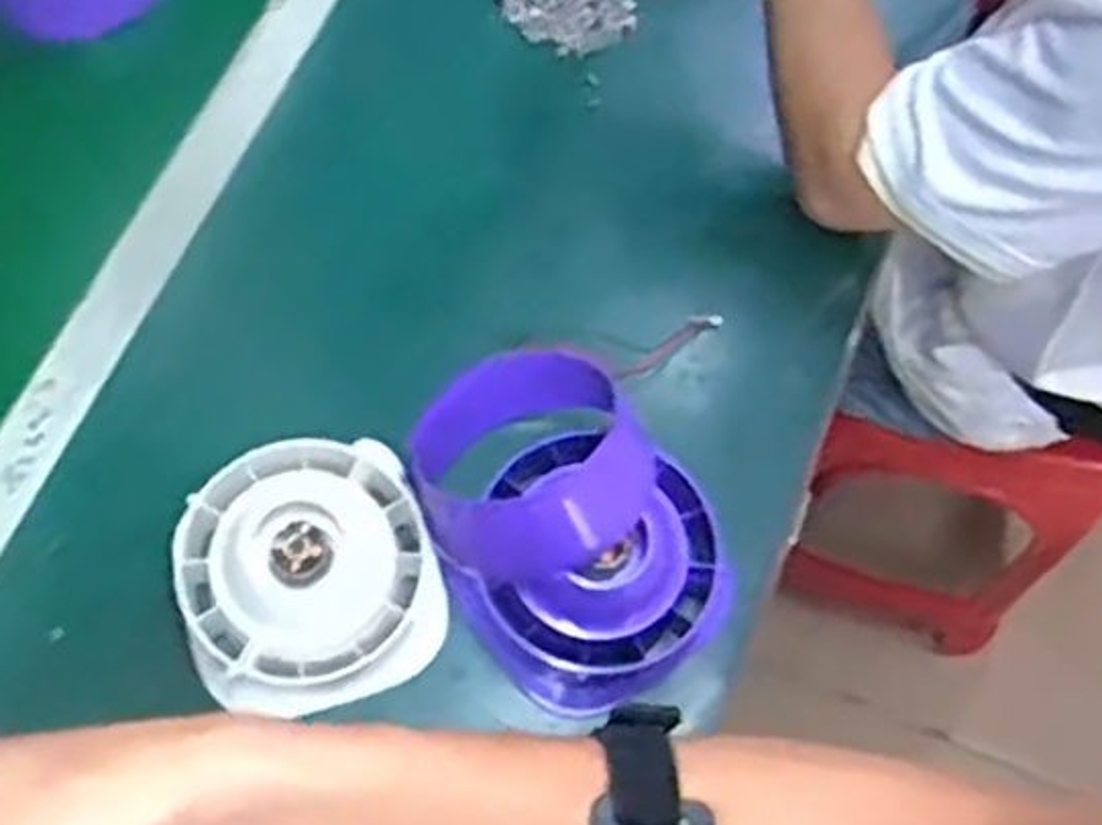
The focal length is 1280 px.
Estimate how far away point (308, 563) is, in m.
0.649
